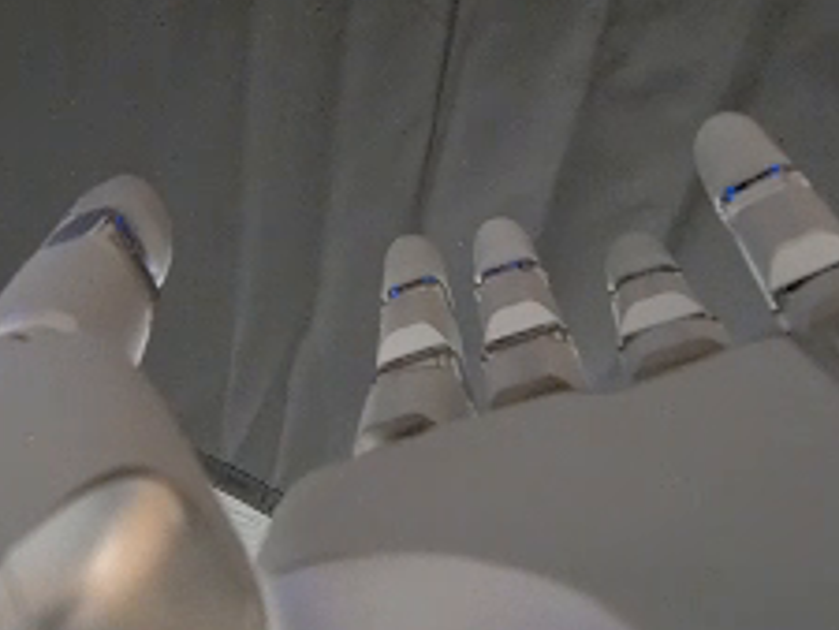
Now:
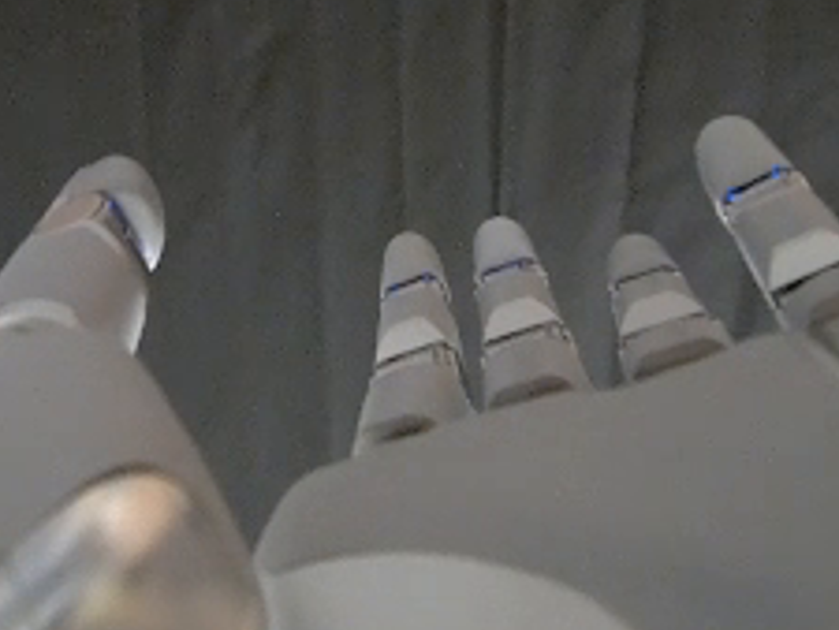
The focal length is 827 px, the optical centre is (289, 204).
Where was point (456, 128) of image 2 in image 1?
out of view
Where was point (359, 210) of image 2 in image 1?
out of view
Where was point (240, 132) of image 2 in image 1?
out of view
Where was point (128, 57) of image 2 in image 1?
out of view
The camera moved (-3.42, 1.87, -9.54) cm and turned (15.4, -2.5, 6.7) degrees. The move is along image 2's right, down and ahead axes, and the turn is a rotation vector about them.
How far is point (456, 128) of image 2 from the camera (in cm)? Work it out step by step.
Same point in image 1: out of view, so can't triangulate
Depth by eye ≈ 72.2 cm
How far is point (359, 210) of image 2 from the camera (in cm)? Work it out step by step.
Same point in image 1: out of view, so can't triangulate
Depth by eye ≈ 77.6 cm
